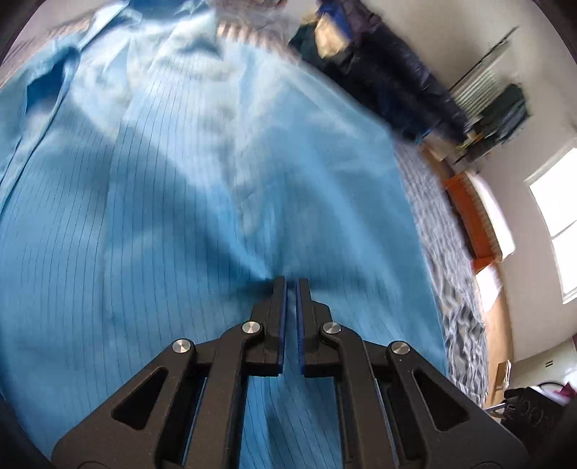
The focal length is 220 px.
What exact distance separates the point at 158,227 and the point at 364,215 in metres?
0.145

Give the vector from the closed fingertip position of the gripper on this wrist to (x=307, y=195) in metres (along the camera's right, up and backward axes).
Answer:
(0.012, 0.056, -0.014)

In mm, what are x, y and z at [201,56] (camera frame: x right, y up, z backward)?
(-105, 203, -188)

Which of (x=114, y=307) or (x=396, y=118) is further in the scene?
(x=396, y=118)

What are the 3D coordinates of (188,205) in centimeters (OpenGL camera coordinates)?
(-5.2, 1.2, -10.3)

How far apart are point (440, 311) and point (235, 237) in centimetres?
21.7

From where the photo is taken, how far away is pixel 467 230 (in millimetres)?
1186

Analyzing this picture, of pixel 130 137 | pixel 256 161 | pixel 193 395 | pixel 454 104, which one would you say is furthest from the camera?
pixel 454 104

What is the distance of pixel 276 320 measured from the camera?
0.083 metres

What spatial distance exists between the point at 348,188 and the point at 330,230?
50 millimetres

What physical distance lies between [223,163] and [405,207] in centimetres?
17.2

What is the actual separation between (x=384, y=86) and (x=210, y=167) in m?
0.261

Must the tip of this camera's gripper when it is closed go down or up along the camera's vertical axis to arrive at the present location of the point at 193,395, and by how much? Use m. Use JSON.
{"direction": "down", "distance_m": 0.020}

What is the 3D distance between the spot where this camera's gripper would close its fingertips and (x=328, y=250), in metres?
0.033

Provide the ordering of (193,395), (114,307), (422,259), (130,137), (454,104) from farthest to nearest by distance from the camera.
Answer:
(454,104) > (422,259) > (130,137) > (114,307) > (193,395)

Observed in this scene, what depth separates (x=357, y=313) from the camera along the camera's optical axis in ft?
0.438

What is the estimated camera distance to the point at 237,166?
138 mm

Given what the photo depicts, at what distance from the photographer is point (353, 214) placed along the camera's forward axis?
0.162 meters

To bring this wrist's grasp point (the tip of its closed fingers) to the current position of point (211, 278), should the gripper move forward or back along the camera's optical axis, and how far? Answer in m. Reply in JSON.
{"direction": "back", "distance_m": 0.029}

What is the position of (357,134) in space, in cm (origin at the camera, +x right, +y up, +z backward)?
(7.0, 9.8, -21.0)

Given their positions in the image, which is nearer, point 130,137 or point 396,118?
point 130,137

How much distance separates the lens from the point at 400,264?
0.169m

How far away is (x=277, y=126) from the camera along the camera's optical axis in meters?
0.164

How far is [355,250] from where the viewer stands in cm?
14.7

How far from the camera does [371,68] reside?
217mm

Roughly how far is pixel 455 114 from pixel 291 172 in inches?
13.25

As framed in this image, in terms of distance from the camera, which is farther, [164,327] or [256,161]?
[256,161]
